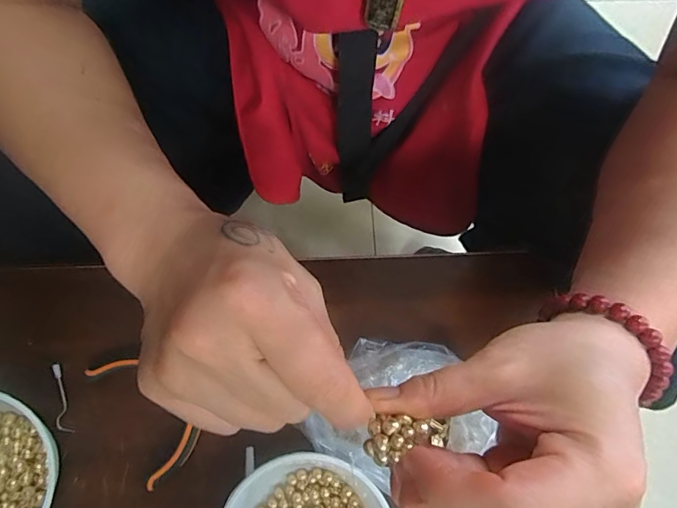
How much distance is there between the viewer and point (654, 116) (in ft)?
0.947

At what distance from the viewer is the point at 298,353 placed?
0.148m

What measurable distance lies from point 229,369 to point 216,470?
0.689ft

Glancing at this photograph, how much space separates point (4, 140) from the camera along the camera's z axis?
226 mm

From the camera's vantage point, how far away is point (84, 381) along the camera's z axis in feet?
1.029

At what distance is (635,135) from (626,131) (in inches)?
0.59

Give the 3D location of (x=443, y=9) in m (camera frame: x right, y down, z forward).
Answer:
(0.057, -0.136, 0.265)

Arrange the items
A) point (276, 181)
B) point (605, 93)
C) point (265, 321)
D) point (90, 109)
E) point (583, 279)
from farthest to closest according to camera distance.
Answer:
point (276, 181)
point (605, 93)
point (583, 279)
point (90, 109)
point (265, 321)

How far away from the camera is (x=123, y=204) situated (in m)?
0.196

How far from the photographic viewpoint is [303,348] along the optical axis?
150 millimetres

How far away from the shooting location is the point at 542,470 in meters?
0.146

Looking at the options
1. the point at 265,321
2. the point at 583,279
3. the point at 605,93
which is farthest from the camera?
the point at 605,93

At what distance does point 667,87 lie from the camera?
291mm

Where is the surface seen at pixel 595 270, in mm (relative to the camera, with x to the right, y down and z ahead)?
(132, 10, 241)

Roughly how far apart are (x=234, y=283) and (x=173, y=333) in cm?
2.8

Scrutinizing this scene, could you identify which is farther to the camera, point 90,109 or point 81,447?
point 81,447

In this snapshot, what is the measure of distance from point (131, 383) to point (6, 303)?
120mm

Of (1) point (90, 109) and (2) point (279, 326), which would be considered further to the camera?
(1) point (90, 109)

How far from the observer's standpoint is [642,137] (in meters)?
0.288

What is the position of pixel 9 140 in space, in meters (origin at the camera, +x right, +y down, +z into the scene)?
(-0.173, -0.059, 0.223)

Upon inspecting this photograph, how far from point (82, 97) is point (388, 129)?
29.7 cm

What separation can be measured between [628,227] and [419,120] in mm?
238

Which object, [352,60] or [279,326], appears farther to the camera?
[352,60]
